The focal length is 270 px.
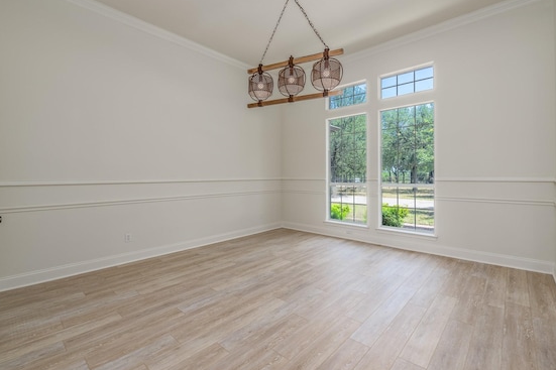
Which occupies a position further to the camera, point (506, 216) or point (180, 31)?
point (180, 31)

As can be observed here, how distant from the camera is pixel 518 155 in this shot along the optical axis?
3210 mm

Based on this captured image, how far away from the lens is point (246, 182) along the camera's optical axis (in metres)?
5.37

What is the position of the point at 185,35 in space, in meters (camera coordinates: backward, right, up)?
(-4.18, -1.42, 2.31)

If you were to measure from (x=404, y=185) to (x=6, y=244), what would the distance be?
5.04 m

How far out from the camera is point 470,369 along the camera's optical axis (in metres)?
1.68

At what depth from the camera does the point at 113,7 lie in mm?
3523

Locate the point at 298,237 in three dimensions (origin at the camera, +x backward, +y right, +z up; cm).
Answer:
(-509, 39, -97)

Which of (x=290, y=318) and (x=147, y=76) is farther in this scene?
(x=147, y=76)

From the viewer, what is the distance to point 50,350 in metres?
2.01

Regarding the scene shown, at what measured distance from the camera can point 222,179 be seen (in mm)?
4956

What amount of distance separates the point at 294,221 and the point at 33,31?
479cm

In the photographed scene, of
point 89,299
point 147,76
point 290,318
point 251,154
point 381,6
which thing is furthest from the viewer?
point 251,154

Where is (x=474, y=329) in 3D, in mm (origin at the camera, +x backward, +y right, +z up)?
(-2086, 1542, -1125)

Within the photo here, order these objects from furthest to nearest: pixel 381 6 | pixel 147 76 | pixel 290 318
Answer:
pixel 147 76
pixel 381 6
pixel 290 318

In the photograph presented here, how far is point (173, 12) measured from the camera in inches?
141

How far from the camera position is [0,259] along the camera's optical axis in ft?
9.68

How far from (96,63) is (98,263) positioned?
2534mm

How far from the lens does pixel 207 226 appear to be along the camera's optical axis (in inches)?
187

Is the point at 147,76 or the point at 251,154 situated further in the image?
the point at 251,154

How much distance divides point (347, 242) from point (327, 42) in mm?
3341

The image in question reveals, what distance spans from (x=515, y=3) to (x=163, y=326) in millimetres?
5186

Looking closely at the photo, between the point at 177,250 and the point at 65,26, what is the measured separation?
10.5ft
